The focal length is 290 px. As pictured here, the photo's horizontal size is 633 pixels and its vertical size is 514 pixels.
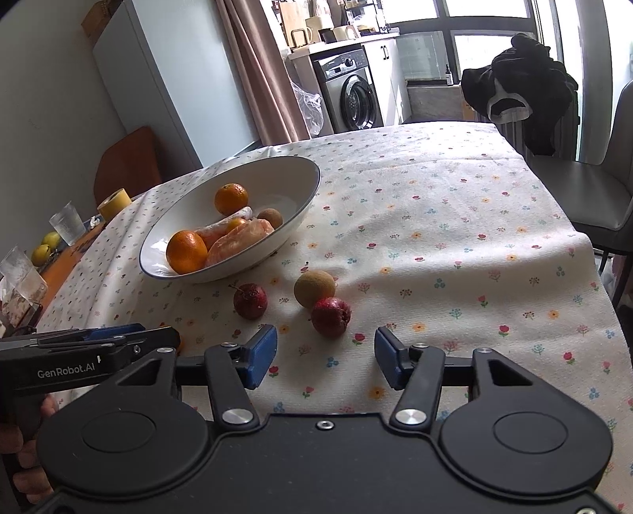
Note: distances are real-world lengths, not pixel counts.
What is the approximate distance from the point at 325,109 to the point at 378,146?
1273 millimetres

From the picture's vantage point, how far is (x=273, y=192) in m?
0.324

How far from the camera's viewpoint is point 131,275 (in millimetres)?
312

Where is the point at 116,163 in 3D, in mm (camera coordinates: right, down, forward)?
(-904, -422, 1000)

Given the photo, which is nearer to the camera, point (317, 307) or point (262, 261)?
point (317, 307)

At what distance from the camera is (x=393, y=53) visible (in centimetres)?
198.7

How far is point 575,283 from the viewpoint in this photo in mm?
141

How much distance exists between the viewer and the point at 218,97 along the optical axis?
3.199 feet

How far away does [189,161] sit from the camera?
3.249 feet

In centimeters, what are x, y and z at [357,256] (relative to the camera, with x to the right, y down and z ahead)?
(2.5, -0.4, 22.7)

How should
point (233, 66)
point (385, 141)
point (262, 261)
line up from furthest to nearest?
point (233, 66), point (385, 141), point (262, 261)

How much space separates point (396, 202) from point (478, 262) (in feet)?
0.361

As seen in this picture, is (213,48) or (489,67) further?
(213,48)

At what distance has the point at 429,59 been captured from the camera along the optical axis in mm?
2080

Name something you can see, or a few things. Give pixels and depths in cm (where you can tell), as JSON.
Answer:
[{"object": "tan round fruit", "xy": [314, 289], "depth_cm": 18.8}, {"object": "dark red fruit", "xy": [250, 301], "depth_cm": 19.9}, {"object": "yellow tape roll", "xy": [114, 204], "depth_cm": 50.4}, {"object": "dark garment", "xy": [518, 83], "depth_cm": 69.2}, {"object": "white bowl", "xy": [300, 174], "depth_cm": 30.2}, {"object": "grey chair", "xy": [585, 186]}]

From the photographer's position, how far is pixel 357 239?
0.241 meters

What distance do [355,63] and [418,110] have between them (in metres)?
1.037

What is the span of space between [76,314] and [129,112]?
3.670ft
